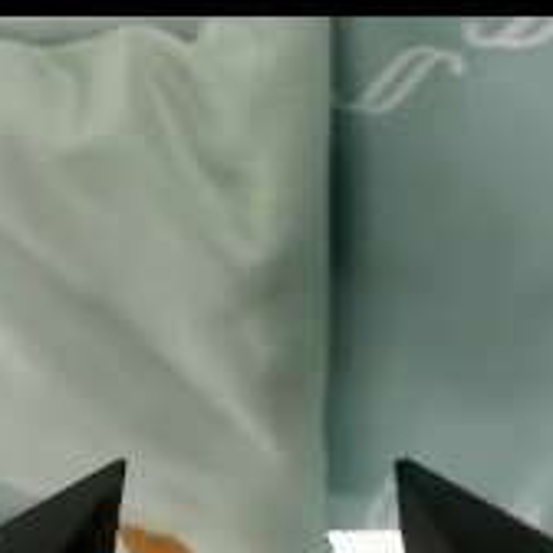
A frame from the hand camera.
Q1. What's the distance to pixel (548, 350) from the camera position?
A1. About 0.179 m from the camera.

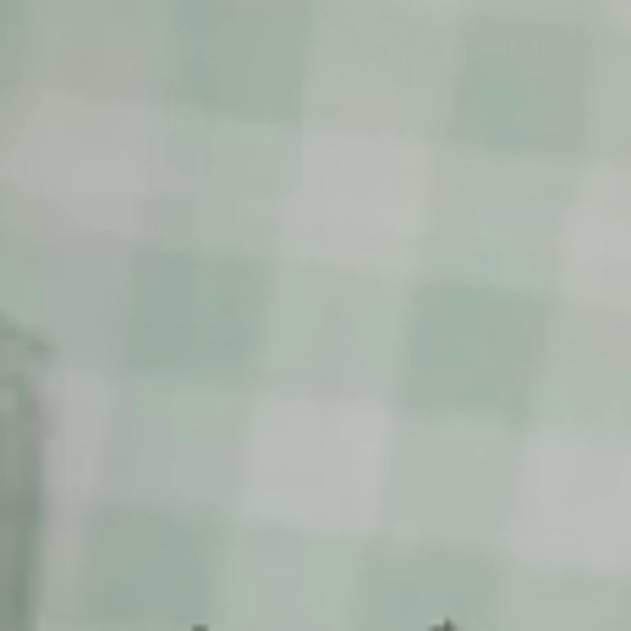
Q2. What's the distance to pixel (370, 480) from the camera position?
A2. About 0.372 m from the camera.

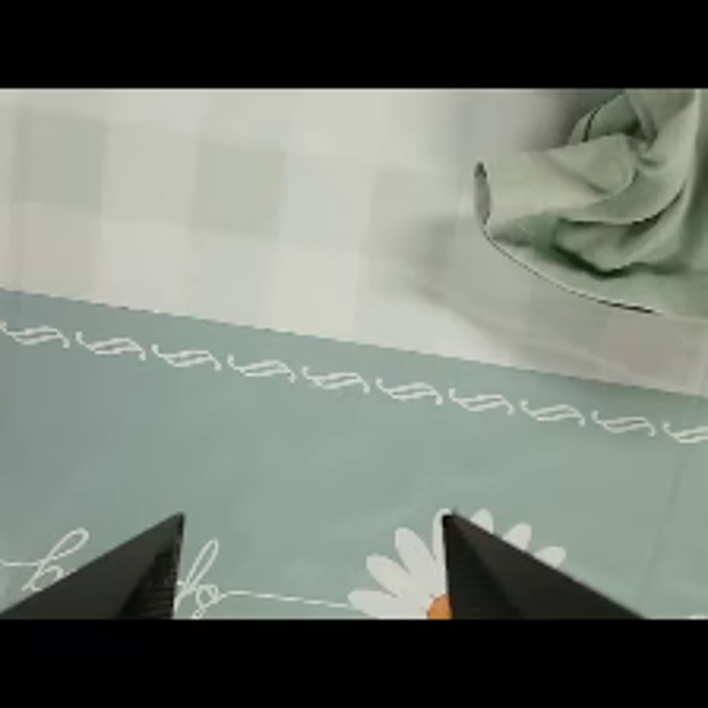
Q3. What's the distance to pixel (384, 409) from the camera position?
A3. About 0.366 m from the camera.

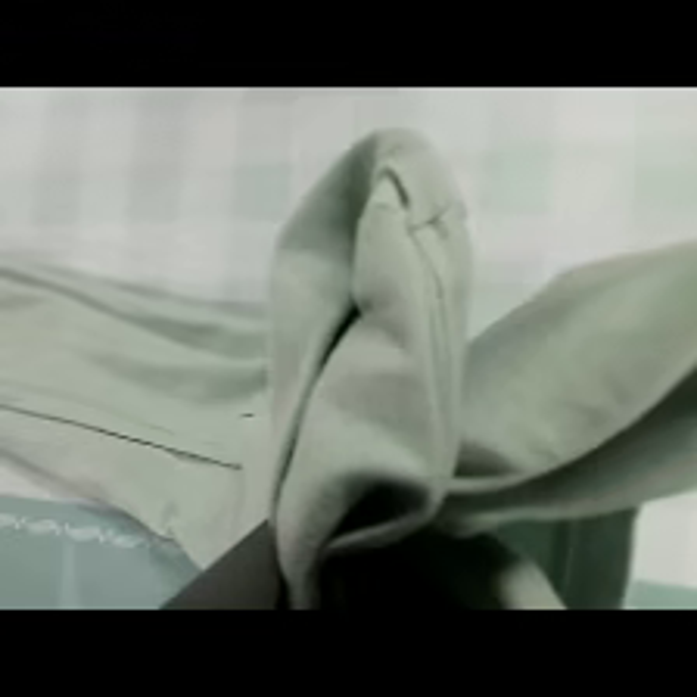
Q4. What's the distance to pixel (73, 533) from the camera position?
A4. About 0.442 m from the camera.

